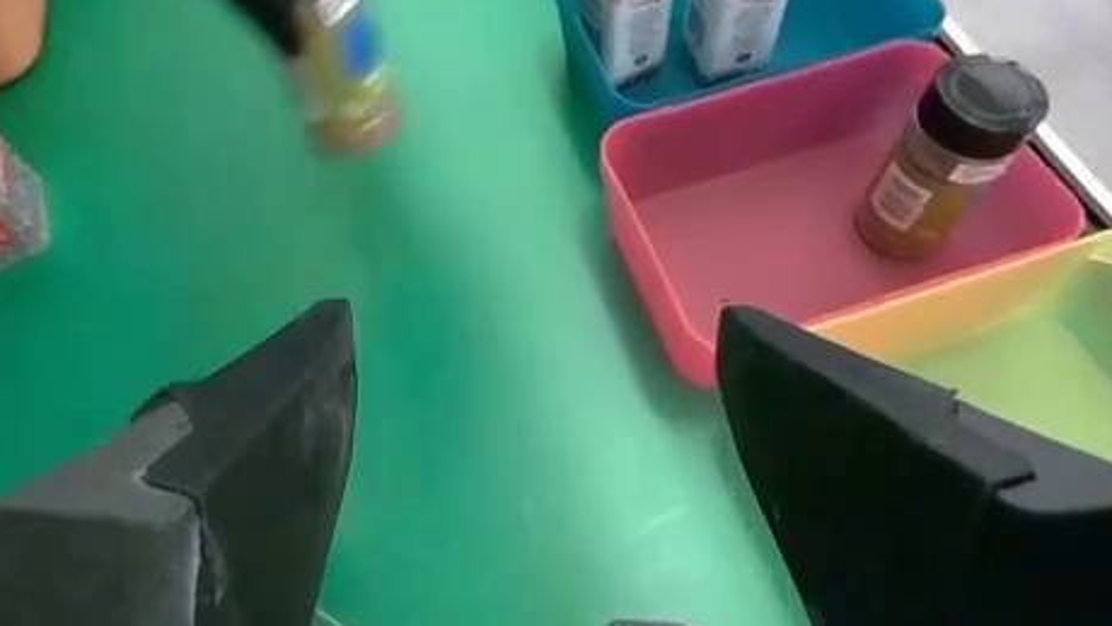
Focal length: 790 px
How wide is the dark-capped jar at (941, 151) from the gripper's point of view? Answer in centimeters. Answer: about 4.1 centimeters
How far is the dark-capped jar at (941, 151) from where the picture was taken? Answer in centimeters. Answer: about 34.2 centimeters
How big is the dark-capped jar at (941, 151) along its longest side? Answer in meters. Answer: about 0.112 meters
